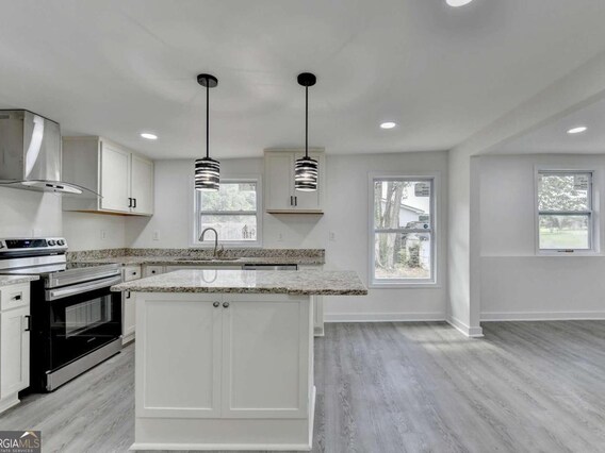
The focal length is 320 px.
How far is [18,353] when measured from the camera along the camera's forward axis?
2.30 metres

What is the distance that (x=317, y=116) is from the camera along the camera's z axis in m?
2.89

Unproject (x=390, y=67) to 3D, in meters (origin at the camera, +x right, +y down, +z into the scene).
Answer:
(0.57, -1.03, 2.02)

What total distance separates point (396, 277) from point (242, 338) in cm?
299

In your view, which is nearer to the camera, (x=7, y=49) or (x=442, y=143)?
(x=7, y=49)

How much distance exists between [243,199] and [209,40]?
2.73 meters

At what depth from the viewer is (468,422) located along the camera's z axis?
6.52 ft

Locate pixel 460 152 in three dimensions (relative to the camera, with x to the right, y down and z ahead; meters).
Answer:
(1.96, -0.92, 3.85)

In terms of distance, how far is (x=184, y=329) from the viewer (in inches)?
72.8

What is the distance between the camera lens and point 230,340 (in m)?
1.83

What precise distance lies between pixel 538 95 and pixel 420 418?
2567mm

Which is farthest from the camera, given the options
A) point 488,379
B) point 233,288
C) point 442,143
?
point 442,143

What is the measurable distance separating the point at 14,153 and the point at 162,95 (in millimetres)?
1409

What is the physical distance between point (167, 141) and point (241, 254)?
164 cm

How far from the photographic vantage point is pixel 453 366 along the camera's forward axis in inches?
111

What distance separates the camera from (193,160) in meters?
4.47

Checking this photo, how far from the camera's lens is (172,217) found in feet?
14.7

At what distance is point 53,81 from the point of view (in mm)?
2281

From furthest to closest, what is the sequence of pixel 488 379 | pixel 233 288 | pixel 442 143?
pixel 442 143
pixel 488 379
pixel 233 288

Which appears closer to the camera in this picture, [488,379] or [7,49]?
[7,49]

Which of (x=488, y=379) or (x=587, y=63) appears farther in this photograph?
(x=488, y=379)

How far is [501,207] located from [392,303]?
6.58ft

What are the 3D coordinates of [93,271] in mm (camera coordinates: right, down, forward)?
(-1867, 405, 2914)
